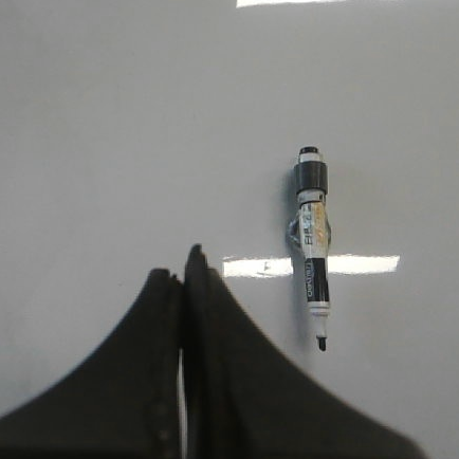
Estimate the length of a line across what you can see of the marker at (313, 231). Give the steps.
True span: about 13.9 cm
Edges: (309, 147), (320, 350)
Apparent span = sqrt((320 - 309)^2 + (350 - 147)^2) = 203 px
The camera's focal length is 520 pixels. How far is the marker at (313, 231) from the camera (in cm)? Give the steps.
Distance = focal length * true span / apparent span = 520 * 13.9 / 203 = 35.6 cm
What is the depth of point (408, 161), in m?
0.395
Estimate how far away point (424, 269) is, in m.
0.375
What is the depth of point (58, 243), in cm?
38.1
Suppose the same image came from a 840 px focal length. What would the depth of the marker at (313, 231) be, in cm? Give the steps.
Distance = focal length * true span / apparent span = 840 * 13.9 / 203 = 57.5 cm
